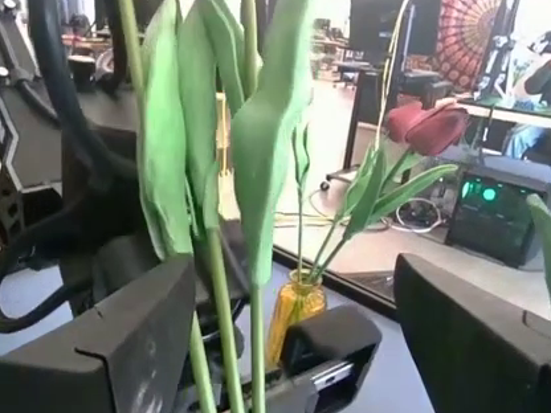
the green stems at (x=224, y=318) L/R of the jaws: left
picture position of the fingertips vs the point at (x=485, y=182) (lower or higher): lower
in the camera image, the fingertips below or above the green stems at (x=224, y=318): above
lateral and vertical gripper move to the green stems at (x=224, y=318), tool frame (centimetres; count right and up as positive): -2.2, -3.0
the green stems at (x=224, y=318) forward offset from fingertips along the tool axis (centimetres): 2.3
